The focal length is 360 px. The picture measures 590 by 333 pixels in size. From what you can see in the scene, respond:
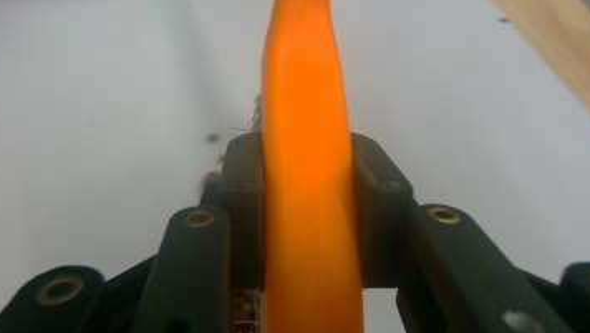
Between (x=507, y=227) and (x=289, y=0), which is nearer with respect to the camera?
(x=289, y=0)

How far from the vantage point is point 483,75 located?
0.24m

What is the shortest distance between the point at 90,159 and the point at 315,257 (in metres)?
0.16

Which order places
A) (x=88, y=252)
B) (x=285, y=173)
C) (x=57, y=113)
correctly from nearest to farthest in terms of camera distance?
(x=285, y=173) < (x=88, y=252) < (x=57, y=113)

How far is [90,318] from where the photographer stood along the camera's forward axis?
5.2 centimetres

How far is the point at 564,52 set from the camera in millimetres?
279

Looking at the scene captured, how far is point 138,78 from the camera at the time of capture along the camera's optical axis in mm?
212

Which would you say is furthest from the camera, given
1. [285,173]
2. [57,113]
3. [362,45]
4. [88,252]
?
[362,45]

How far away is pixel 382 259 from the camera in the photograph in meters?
0.08

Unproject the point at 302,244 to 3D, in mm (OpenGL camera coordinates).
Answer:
(1, -16, -76)

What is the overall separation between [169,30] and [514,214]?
9.24 inches

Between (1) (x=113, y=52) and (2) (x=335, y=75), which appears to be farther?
(1) (x=113, y=52)

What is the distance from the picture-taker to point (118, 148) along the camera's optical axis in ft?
0.64

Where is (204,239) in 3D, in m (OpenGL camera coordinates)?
(-0.017, -0.013, -0.065)

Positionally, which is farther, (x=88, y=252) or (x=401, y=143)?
(x=401, y=143)

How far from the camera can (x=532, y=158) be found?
22.5cm

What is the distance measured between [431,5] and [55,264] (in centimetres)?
28.6

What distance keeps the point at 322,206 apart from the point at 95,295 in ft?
0.15

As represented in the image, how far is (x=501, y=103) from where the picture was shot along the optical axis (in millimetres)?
238

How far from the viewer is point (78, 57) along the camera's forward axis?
21.2 cm

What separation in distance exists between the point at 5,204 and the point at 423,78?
0.25 metres

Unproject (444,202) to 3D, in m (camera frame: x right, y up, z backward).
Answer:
(0.083, -0.020, -0.206)
